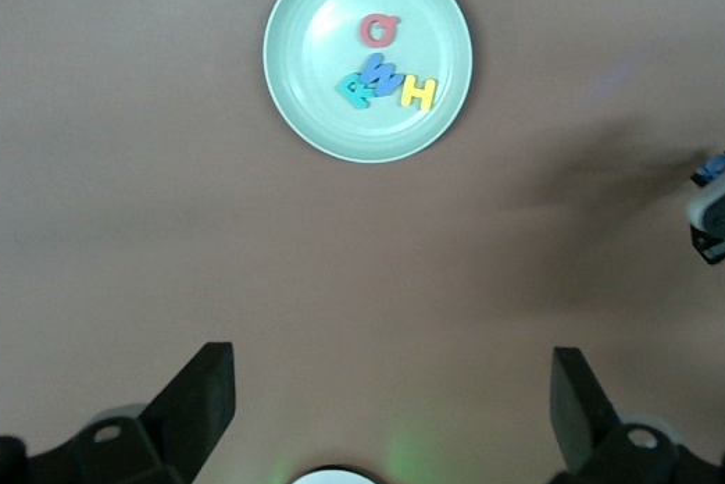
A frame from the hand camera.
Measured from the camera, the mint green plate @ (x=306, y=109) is 544 millimetres away.
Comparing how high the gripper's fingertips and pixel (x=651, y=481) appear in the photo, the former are higher.
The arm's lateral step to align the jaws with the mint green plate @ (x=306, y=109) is 113 millimetres to the left.
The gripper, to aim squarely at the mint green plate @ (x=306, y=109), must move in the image up.
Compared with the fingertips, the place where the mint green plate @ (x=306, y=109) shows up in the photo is higher.
